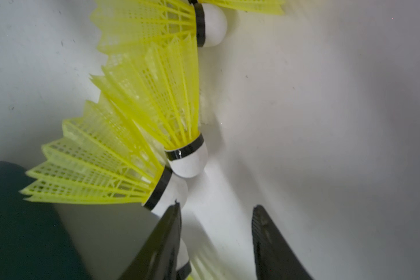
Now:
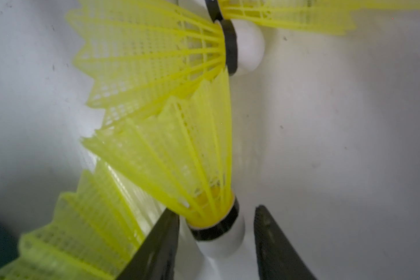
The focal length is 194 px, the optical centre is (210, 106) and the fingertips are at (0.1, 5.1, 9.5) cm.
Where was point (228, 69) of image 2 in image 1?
[197, 37]
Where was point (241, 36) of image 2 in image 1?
[207, 15]
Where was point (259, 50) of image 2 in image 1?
[222, 27]
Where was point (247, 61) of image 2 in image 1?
[213, 34]
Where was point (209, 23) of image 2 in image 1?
[185, 4]
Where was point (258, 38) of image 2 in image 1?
[222, 18]
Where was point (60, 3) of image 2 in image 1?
out of view
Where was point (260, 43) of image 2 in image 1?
[223, 22]
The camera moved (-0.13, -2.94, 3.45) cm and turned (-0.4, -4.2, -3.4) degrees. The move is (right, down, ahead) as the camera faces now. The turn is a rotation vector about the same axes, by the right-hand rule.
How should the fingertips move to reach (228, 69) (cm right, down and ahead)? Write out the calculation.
In image 1: (197, 37)
Lens distortion: small, but non-square pixels can throw off triangulation
Depth by eye: about 8.9 cm
Right of the camera = (x - centre x) * depth / focal length = (228 - 210) * 8.9 / 194 = 0.8 cm
Down from the camera = (y - centre y) * depth / focal length = (69 - 106) * 8.9 / 194 = -1.7 cm
Offset = (right, down, depth) - fingertips = (0.8, -1.7, 8.9) - (0.1, 5.1, 9.5) = (0.7, -6.8, -0.6) cm
Between the fingers? no
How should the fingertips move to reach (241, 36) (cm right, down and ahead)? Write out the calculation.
In image 1: (207, 15)
Lens distortion: small, but non-square pixels can throw off triangulation
Depth by eye: about 8.8 cm
Right of the camera: about 1.4 cm
Down from the camera: about -2.9 cm
Offset = (right, down, depth) - fingertips = (1.4, -2.9, 8.8) - (0.1, 5.1, 9.5) = (1.3, -8.0, -0.7) cm
Between the fingers? no
